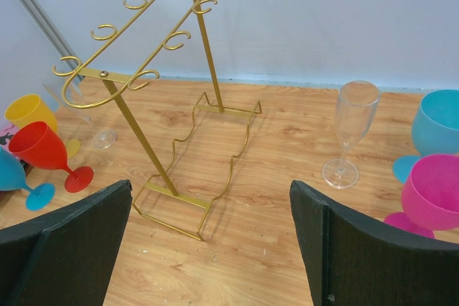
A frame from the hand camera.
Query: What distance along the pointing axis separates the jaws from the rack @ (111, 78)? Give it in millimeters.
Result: 174 mm forward.
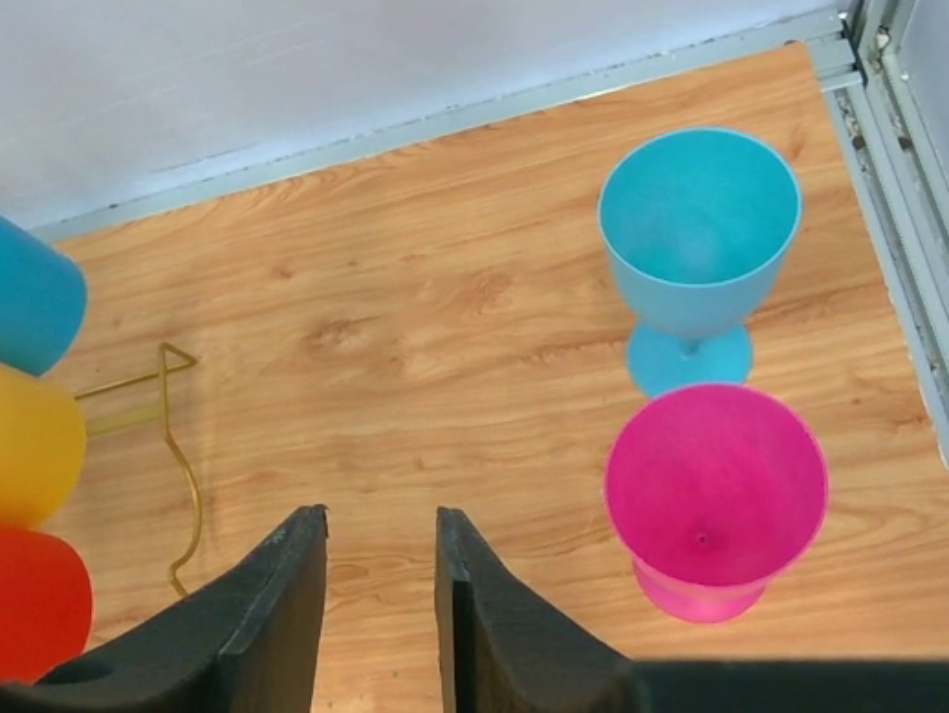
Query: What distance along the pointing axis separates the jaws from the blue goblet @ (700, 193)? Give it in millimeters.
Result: 253 mm forward.
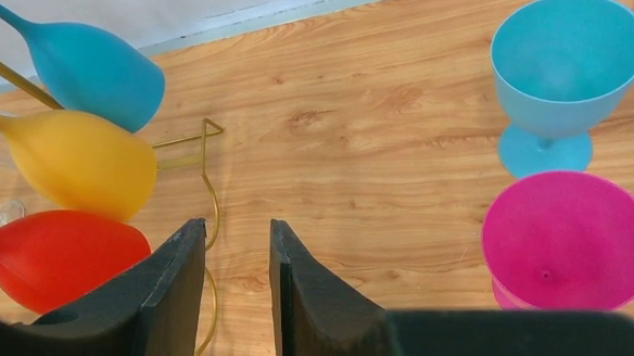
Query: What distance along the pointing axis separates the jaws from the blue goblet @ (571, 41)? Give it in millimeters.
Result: 203 mm forward.
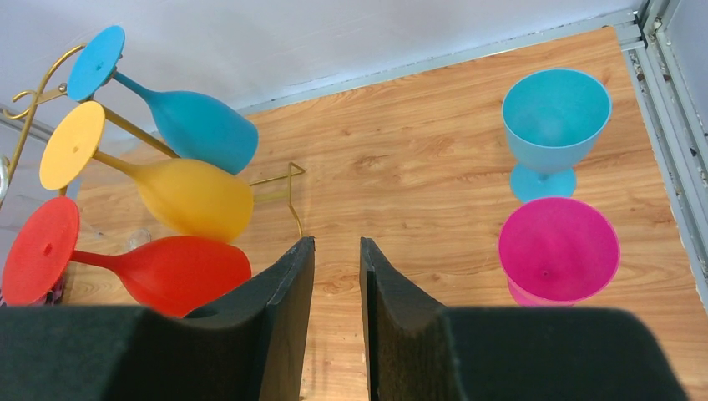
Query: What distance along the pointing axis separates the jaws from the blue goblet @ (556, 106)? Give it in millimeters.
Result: 219 mm forward.
